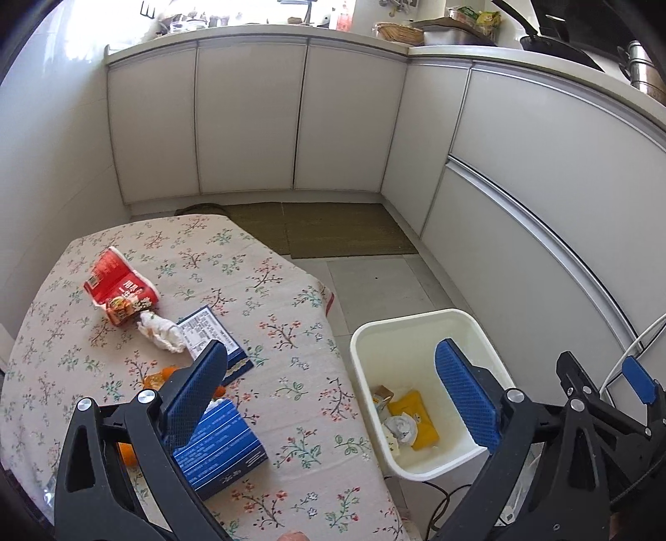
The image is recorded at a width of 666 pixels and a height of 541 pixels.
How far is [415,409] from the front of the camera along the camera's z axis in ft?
1.580

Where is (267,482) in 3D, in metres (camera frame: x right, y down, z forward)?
(-0.065, 0.205, 0.182)

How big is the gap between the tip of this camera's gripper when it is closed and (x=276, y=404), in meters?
0.174

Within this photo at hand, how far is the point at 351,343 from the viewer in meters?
0.319

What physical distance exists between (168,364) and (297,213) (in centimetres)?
88.7

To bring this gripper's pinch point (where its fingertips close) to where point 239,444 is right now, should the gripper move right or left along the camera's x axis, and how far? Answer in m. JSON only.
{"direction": "left", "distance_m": 0.082}

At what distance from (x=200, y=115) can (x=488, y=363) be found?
43.58 inches

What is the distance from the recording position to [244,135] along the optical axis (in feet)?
2.737

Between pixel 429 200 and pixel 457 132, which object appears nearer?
pixel 457 132

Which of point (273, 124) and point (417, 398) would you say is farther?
point (273, 124)

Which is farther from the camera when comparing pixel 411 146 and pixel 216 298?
pixel 411 146

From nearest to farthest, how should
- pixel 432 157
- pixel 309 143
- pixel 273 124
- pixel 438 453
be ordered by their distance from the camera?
1. pixel 438 453
2. pixel 432 157
3. pixel 273 124
4. pixel 309 143

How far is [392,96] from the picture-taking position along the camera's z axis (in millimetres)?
842

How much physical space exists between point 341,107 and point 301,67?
229mm

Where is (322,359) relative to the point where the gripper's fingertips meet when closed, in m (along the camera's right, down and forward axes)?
(-0.013, 0.071, 0.170)

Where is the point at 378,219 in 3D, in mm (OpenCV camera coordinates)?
(201, -236, 1115)

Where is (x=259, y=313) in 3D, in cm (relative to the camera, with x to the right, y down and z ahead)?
(-10.2, 5.6, 33.9)

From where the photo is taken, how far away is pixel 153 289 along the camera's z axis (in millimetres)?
294

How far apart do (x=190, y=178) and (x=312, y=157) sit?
519 millimetres

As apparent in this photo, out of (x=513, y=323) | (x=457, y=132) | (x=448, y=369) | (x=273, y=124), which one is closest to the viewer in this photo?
(x=448, y=369)

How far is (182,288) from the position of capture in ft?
1.138

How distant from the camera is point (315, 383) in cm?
27.4

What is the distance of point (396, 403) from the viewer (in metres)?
0.495

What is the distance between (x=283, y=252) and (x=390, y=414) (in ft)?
1.996

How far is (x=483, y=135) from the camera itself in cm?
51.8

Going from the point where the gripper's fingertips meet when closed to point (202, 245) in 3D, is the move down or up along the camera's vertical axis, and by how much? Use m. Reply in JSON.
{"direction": "up", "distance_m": 0.084}

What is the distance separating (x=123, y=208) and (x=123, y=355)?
98.5 centimetres
